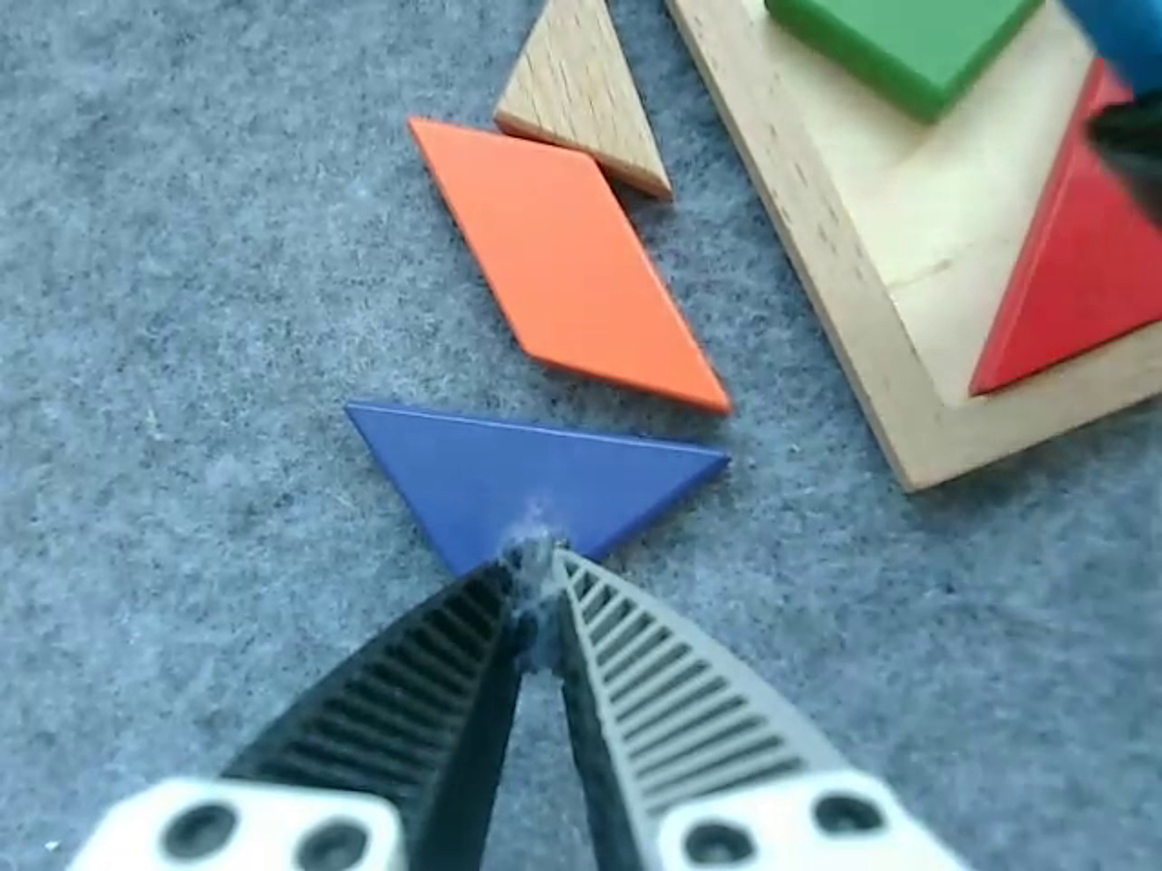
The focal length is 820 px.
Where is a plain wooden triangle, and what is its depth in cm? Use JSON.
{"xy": [571, 95], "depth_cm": 13.8}
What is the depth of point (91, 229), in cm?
16.5
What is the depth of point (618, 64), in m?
0.138
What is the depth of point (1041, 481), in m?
0.127
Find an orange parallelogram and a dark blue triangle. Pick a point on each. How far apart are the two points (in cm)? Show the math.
Orange parallelogram: at (574, 282), depth: about 13.5 cm
Dark blue triangle: at (485, 485), depth: about 13.4 cm
Offset in the image plane: about 3.7 cm
Depth offset = 13.5 - 13.4 = 0.1 cm
Distance = sqrt(offset in the image plane^2 + depth offset^2) = sqrt(3.7^2 + 0.1^2) = 3.7 cm
